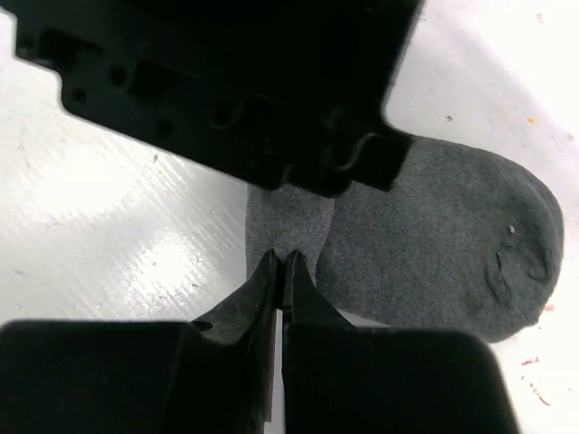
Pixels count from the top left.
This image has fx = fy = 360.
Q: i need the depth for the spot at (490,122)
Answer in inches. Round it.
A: 7 inches
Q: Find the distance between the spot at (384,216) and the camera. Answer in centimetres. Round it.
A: 16 centimetres
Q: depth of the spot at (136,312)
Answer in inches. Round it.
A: 6 inches
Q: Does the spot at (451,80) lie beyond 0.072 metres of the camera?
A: yes
